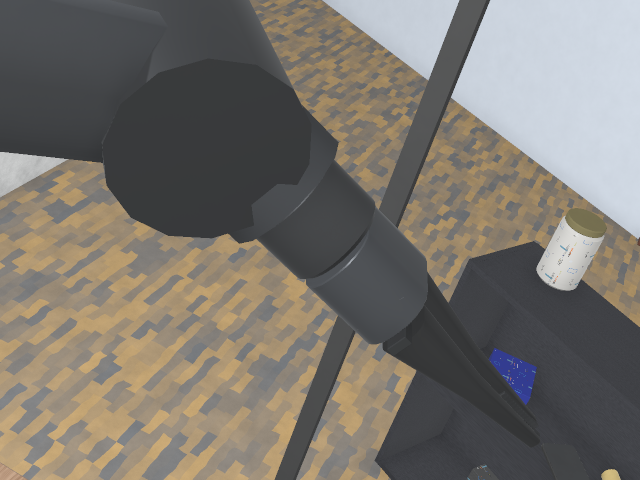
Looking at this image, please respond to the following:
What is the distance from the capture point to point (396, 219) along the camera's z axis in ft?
4.80

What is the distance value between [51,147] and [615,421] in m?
1.65

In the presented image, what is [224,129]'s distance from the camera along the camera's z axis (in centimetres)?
42.7

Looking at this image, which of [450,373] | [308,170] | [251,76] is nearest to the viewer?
[251,76]

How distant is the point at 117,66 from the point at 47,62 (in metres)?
0.03

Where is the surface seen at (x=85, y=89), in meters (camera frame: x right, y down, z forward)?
(-0.101, -0.065, 0.396)

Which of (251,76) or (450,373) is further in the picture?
(450,373)

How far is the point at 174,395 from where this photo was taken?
6.899ft

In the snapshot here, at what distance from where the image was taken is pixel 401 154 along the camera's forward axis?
141.2 cm

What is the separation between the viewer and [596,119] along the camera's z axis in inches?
134.76

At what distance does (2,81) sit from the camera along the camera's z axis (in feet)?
1.22

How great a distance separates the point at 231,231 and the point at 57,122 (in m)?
0.11

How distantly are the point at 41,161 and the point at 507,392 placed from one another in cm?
226.2

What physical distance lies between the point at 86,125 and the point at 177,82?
0.04 m

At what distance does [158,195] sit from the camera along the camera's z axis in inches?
17.33

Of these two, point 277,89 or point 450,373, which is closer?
point 277,89

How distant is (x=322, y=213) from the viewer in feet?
1.55

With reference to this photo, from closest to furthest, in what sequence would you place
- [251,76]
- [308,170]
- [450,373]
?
1. [251,76]
2. [308,170]
3. [450,373]

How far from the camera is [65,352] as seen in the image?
6.938 ft

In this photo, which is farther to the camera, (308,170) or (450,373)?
(450,373)

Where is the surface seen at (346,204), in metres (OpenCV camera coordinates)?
(0.014, -0.018, 0.479)

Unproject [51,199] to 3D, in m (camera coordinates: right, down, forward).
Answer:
(-0.748, -0.113, 2.567)

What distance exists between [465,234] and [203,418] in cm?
130.0
